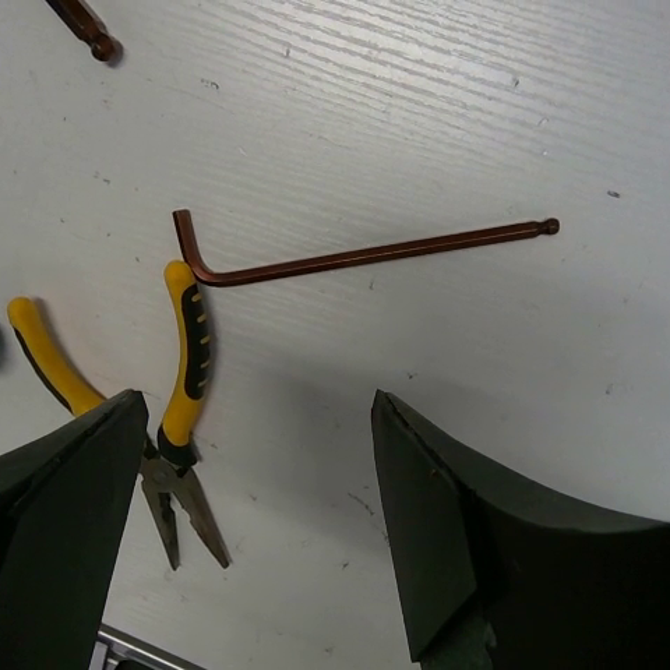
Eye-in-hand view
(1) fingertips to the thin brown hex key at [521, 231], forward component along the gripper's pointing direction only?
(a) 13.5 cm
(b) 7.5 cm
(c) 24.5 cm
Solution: b
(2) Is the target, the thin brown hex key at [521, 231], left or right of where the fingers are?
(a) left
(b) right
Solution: b
